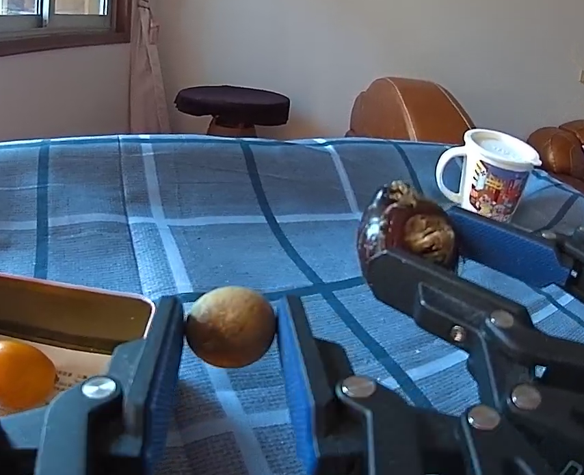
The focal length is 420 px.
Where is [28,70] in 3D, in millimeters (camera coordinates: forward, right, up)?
(1284, -1002, 637)

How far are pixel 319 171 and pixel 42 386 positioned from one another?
0.352 metres

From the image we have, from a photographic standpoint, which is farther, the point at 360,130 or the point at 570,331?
the point at 360,130

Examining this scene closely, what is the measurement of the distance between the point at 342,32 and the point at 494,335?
2.477m

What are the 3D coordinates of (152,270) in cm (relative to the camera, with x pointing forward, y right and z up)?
(29.4, -10.2, -2.5)

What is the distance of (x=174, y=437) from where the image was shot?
0.181 m

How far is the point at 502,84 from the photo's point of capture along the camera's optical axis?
229.3 centimetres

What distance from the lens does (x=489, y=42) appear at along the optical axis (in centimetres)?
218.7

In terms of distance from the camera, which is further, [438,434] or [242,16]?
[242,16]

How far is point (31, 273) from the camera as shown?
0.265 meters

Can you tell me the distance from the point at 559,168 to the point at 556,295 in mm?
2255

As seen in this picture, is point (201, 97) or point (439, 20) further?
point (439, 20)

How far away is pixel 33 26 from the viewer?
1317mm

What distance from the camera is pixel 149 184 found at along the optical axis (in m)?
0.371

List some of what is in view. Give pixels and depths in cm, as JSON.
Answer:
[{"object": "tin", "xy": [36, 285], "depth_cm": 19.6}, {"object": "small brown fruit", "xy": [231, 326], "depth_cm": 11.5}]

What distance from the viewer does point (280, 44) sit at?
2296mm

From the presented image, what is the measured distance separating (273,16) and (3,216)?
2321mm

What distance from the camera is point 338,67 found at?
2.339 meters
